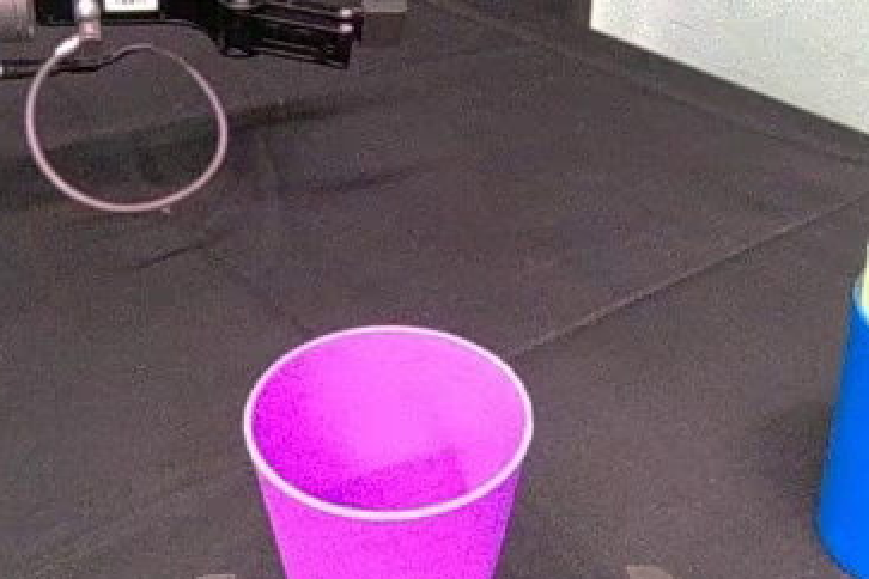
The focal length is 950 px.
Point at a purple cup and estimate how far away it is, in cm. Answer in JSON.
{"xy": [386, 431], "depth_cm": 24.5}
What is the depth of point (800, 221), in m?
0.44
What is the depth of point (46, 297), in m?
0.40
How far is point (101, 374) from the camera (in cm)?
35.3
